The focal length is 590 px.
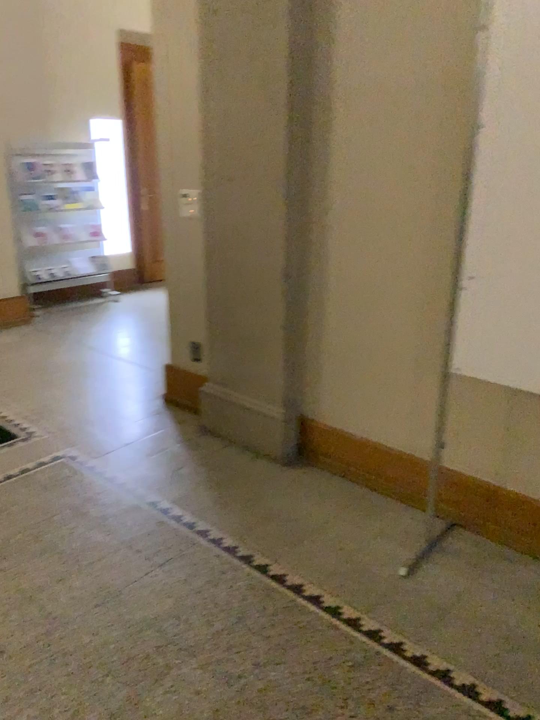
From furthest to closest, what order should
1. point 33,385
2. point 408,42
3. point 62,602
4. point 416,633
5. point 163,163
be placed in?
point 33,385, point 163,163, point 408,42, point 62,602, point 416,633

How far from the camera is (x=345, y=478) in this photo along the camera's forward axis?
2803 millimetres

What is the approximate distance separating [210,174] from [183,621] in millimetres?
1963

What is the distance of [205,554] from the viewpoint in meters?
2.28

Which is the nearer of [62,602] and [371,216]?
[62,602]

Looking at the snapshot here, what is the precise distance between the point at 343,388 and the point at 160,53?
195 centimetres

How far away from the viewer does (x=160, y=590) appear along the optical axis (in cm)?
209

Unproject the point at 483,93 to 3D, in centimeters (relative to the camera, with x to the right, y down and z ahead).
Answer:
(65, -78, 179)

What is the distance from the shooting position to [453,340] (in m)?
2.05

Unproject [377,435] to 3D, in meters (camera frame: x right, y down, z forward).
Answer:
(0.49, 0.38, 2.69)

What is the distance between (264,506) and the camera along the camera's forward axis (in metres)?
2.60

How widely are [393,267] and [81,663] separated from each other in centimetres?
180

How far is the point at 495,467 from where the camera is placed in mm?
2318

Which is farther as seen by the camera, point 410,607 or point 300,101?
point 300,101

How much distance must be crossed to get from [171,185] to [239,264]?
0.67m

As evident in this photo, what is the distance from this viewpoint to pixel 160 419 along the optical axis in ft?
11.3

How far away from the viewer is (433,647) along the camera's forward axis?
1.85 metres

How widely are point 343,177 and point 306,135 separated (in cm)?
25

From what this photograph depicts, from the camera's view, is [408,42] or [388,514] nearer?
[408,42]

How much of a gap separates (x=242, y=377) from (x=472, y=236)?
147 cm

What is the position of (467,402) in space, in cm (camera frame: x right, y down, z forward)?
(78, 20, 235)

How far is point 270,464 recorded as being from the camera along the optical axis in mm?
2941

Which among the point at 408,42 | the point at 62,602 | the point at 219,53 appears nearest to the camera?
the point at 62,602
